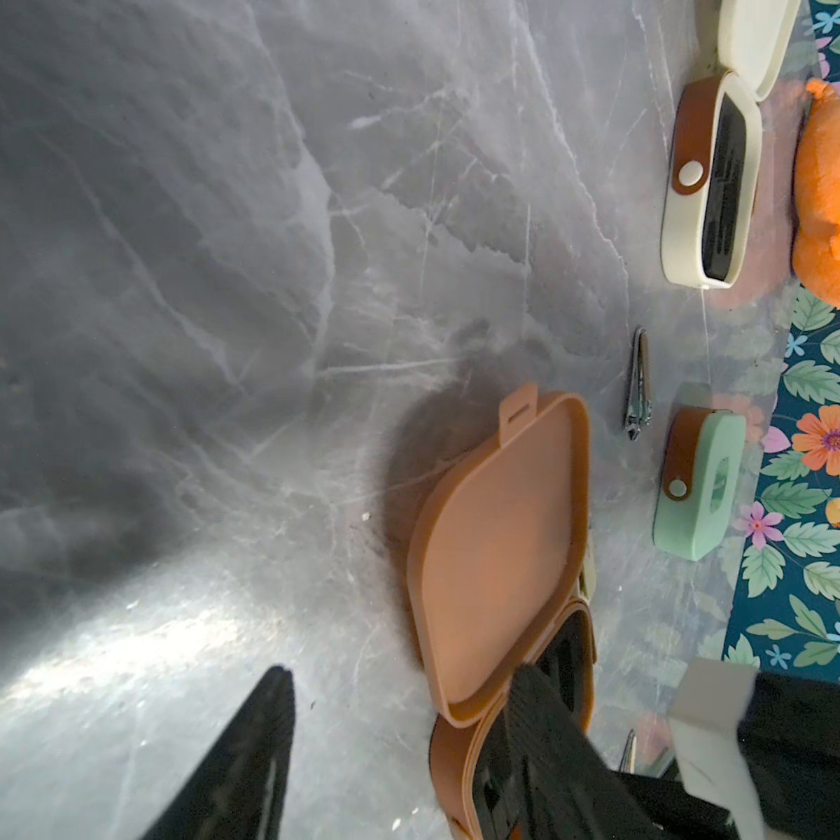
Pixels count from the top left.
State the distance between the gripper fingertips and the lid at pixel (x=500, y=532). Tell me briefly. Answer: Looks like 9.7 cm.
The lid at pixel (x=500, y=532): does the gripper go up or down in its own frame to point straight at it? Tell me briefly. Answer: Go down.
